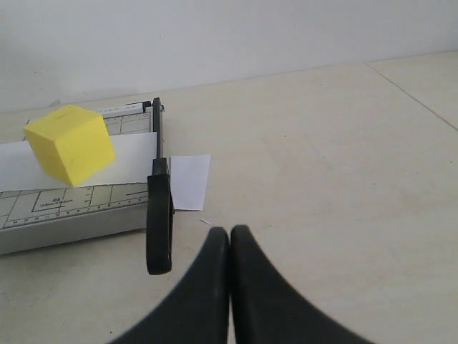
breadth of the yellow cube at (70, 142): 85 millimeters
